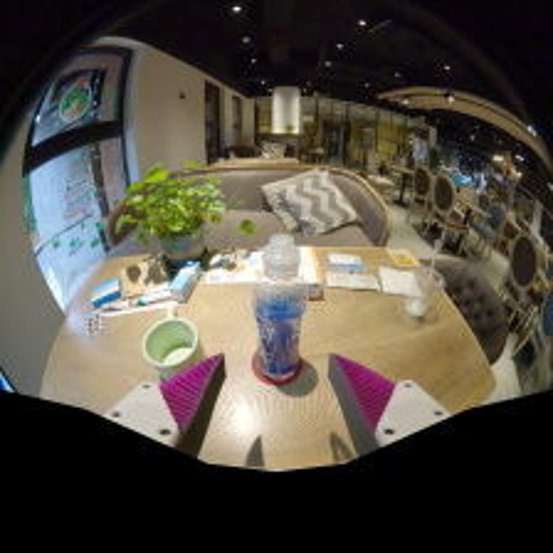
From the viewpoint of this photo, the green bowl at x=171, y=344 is 14.0 inches away.
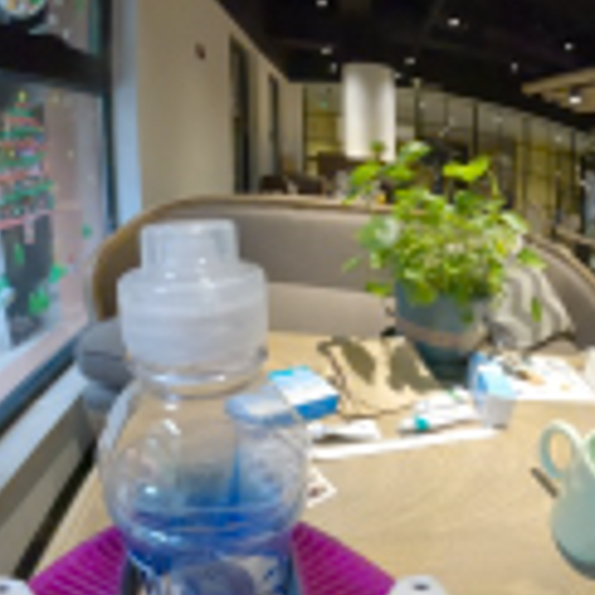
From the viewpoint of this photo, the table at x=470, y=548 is 11.1 inches away.
